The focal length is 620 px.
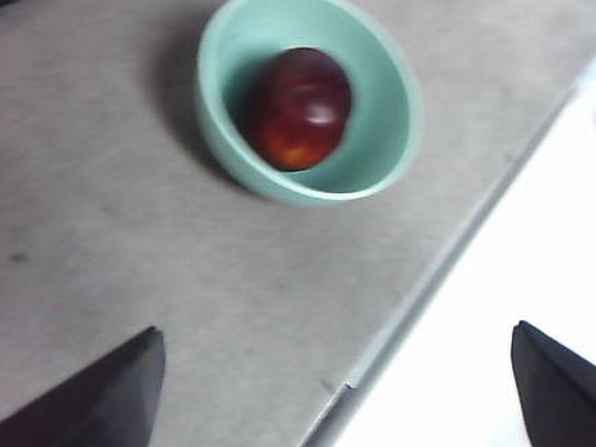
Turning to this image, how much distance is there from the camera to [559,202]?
1.473ft

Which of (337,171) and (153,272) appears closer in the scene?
(153,272)

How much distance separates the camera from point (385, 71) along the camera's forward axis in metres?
0.350

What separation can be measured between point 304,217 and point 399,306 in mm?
76

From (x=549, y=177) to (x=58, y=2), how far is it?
343 mm

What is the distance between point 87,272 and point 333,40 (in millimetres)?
182

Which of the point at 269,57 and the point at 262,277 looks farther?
the point at 269,57

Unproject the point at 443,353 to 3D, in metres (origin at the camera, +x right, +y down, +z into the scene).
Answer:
(0.085, 0.076, 0.364)

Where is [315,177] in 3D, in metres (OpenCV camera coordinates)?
(0.010, -0.026, 0.350)

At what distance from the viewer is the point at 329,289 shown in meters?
0.345

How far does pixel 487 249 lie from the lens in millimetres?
405

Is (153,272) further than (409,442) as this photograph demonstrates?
No

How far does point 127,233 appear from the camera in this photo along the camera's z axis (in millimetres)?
306

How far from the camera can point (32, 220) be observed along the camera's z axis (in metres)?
0.290

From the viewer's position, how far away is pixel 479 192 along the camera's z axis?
1.370ft

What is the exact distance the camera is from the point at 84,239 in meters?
0.297

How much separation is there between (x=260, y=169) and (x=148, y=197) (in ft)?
0.203

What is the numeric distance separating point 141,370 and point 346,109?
230mm

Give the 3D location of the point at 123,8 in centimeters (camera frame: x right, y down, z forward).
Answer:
(-9.4, -11.7, 34.2)

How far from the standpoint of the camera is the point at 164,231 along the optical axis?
0.315 meters

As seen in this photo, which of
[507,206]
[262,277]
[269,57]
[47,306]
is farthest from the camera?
[507,206]

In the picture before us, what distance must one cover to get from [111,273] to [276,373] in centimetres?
9.3

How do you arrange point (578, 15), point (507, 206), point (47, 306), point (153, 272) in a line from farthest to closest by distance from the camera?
point (578, 15) → point (507, 206) → point (153, 272) → point (47, 306)
